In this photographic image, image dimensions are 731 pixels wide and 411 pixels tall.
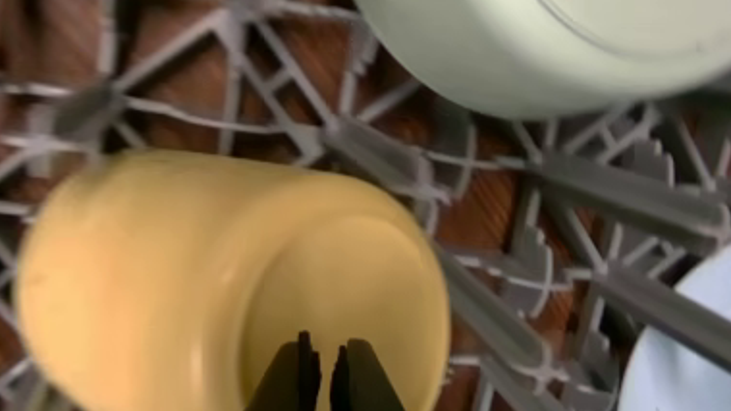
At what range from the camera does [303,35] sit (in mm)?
195

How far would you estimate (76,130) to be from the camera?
0.480ft

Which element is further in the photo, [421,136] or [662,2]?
[421,136]

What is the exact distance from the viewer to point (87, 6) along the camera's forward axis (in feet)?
0.60

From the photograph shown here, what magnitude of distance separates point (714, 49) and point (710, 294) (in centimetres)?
11.9

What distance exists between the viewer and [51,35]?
0.605ft

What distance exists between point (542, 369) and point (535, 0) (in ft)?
0.26

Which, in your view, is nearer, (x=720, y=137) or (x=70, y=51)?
(x=70, y=51)

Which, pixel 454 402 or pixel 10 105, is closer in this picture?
pixel 10 105

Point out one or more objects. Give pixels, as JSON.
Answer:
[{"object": "cup", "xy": [174, 309]}]

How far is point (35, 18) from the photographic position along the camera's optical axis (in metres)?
0.18

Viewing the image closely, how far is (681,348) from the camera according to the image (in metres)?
0.22

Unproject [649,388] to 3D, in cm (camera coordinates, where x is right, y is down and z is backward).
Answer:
(9.2, 5.9, -21.5)

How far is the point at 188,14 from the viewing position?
18.9 centimetres

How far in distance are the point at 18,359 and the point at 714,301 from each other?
0.24 metres

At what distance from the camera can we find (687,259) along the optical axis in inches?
9.54

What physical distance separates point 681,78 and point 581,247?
0.351ft

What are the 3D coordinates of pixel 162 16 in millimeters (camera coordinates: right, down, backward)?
(-64, -59, -188)
